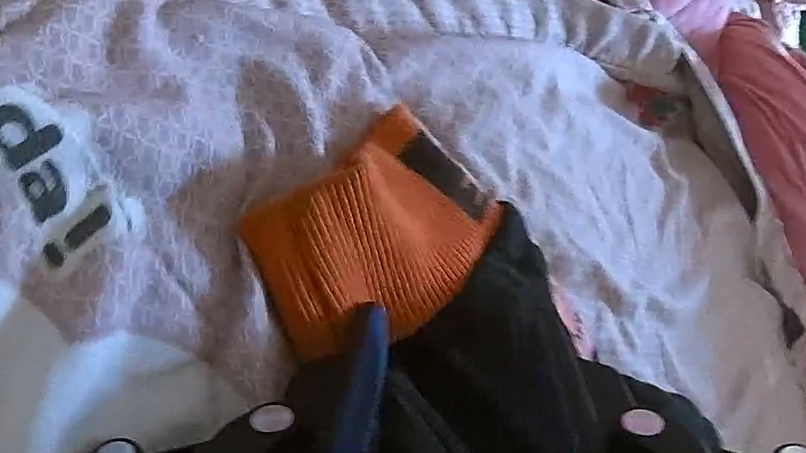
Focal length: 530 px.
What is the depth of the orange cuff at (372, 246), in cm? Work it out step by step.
Physical size ≈ 4.5 cm
Opposite edges: (322, 176), (427, 322)
Size in pixels = √((427 − 322)² + (322 − 176)²) = 180 px
Depth = focal length × physical size ÷ size in pixels = 530 × 4.5 ÷ 180 = 13.2 cm
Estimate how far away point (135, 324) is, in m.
0.079
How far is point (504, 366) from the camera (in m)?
0.139
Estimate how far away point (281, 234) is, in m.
0.109
